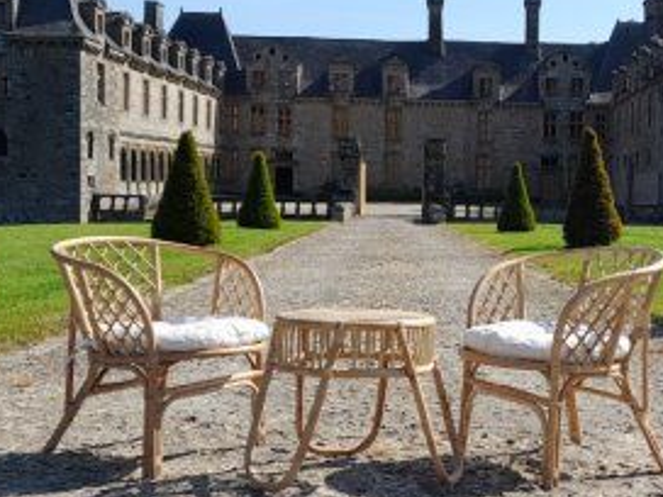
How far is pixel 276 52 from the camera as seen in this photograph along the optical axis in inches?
2161

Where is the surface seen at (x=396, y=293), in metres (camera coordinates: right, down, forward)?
(0.81, 0.56, 13.73)

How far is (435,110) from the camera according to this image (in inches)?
2130

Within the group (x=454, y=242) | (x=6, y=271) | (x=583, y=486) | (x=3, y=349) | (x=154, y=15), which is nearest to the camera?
(x=583, y=486)

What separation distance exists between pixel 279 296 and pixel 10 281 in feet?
11.8

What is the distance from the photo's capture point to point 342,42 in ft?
185

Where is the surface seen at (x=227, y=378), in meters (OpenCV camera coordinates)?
(-0.47, 0.61, 5.29)

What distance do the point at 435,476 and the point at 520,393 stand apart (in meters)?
0.57

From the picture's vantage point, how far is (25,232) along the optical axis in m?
27.6

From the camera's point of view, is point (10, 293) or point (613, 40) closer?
point (10, 293)

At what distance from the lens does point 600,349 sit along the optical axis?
16.4 feet

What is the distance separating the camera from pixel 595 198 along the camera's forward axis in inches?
852

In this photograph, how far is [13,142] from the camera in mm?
38633

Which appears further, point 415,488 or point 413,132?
point 413,132

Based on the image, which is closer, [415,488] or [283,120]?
[415,488]

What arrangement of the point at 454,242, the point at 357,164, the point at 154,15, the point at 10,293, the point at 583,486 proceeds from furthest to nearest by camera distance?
the point at 154,15 > the point at 357,164 > the point at 454,242 > the point at 10,293 > the point at 583,486

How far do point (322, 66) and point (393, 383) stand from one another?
4894 centimetres

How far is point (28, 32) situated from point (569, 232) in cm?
2242

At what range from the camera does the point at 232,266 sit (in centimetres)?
618

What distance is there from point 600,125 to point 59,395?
162 ft

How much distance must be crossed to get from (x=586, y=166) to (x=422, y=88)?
109ft

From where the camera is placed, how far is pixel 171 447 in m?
5.87

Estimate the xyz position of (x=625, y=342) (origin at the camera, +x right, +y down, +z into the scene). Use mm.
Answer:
(1415, 456, 5206)
